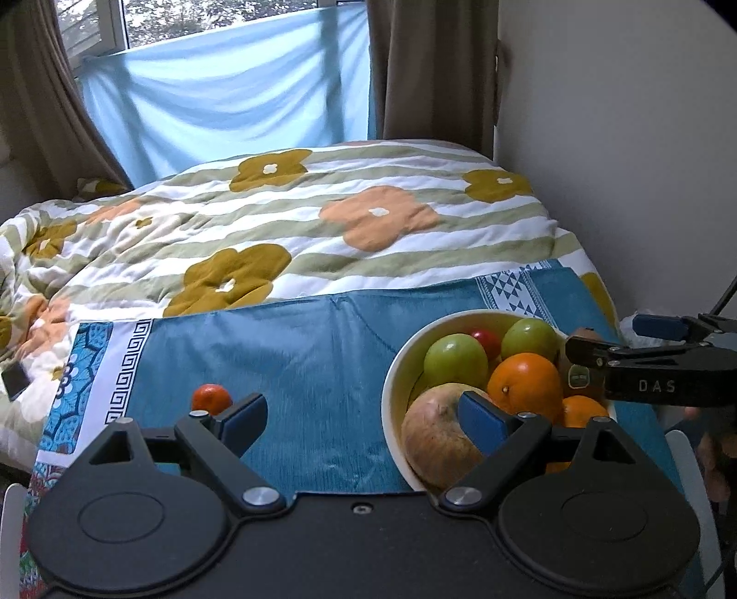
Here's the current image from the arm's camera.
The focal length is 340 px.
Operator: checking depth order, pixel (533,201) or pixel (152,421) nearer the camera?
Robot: pixel (152,421)
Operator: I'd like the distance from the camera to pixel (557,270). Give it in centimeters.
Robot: approximately 38.6 centimetres
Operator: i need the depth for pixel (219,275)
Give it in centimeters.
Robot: approximately 70.8 centimetres
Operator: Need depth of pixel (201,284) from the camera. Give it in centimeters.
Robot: approximately 70.0 centimetres
